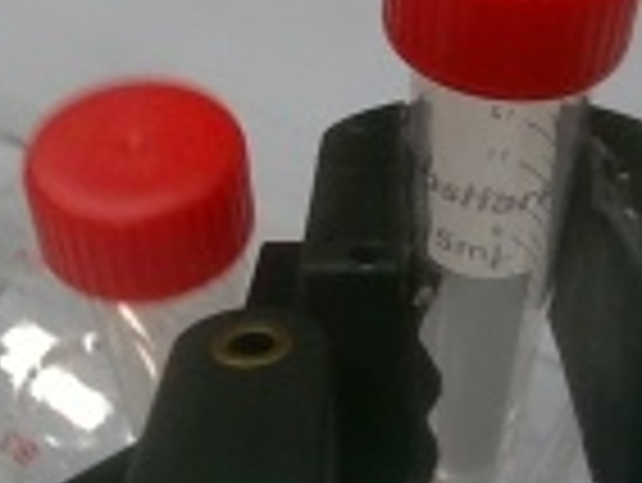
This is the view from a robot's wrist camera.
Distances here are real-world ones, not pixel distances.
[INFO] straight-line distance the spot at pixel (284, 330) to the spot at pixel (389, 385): 9 millimetres
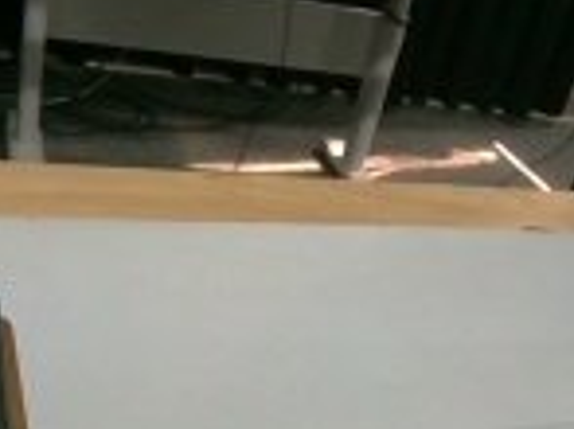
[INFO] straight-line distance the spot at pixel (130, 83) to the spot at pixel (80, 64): 136 millimetres
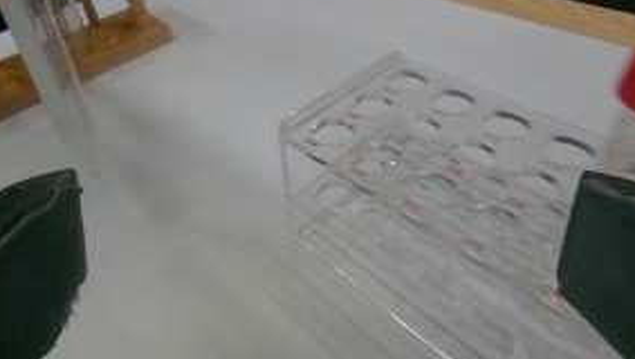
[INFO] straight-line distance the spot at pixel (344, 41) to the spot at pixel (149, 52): 166 millimetres
